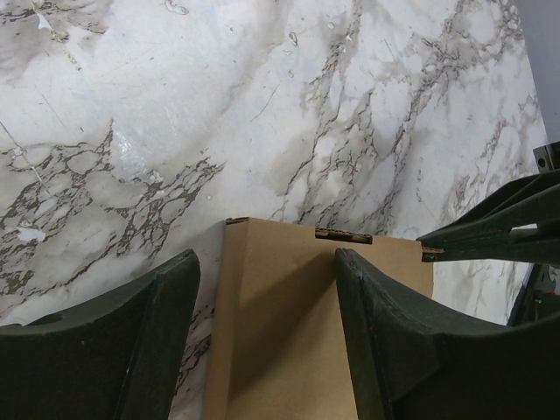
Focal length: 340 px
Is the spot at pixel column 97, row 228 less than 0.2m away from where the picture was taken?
Yes

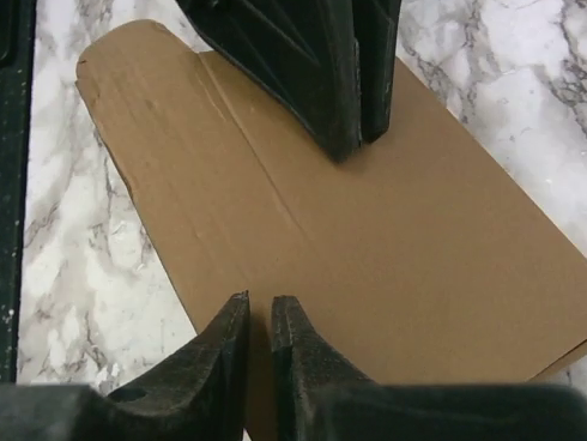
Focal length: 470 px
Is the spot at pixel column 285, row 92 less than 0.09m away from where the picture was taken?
No

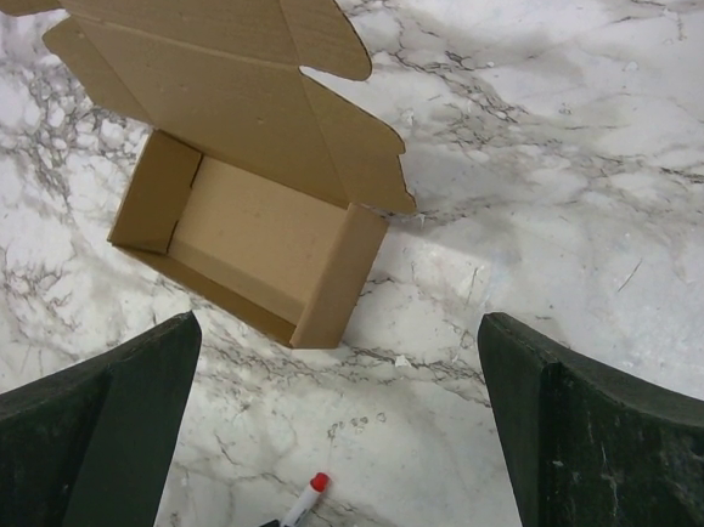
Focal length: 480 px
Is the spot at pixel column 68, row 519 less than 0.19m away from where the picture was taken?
Yes

